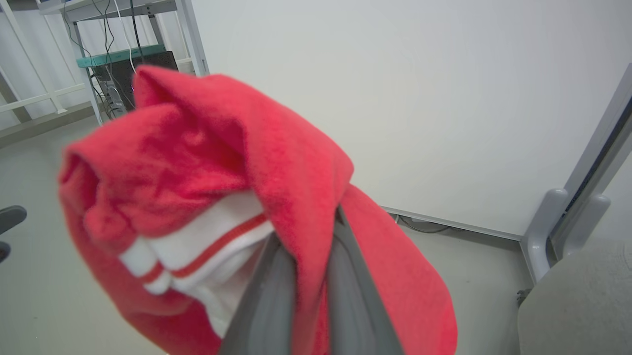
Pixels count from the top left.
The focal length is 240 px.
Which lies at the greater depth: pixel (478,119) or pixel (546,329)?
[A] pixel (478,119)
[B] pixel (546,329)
A
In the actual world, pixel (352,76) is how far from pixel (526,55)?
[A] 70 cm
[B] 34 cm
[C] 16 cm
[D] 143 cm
B
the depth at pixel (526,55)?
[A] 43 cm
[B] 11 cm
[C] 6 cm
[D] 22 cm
A
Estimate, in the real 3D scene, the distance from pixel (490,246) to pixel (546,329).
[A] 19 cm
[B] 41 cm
B
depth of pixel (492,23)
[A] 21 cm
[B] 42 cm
B
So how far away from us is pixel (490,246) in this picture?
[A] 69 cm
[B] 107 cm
A
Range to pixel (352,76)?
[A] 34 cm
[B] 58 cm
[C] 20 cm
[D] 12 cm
B
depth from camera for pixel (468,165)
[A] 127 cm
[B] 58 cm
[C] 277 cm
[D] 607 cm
B
